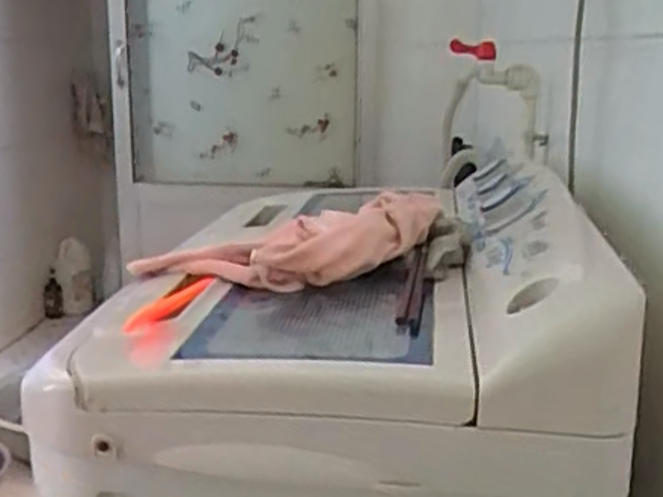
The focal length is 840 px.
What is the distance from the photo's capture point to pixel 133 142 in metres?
2.630

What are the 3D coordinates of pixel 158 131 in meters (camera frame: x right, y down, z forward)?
(-0.499, -0.338, 2.397)

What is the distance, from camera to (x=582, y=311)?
55.2 cm

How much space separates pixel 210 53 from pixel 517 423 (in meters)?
1.745

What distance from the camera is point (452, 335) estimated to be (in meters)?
0.715

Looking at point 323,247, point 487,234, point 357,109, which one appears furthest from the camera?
point 357,109

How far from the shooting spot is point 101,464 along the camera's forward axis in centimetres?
59.5

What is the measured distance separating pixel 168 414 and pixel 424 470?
6.94 inches

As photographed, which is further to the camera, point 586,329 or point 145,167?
point 145,167

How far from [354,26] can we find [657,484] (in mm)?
1432

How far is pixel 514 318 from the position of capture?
606mm

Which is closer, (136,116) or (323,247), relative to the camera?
(323,247)

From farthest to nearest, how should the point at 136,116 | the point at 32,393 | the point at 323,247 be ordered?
1. the point at 136,116
2. the point at 323,247
3. the point at 32,393

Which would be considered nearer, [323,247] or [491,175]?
[323,247]

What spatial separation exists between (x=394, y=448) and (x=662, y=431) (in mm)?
232

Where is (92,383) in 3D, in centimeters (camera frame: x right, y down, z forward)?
(-16.9, 9.6, 58.6)

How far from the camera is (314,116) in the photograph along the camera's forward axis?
7.574 feet

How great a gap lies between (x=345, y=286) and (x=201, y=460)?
258 millimetres

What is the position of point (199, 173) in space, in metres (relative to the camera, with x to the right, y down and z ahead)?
(-0.398, -0.225, 2.509)

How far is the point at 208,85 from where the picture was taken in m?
2.167

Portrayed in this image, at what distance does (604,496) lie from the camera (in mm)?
547

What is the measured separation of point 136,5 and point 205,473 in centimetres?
200.5

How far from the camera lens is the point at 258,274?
76.2 cm
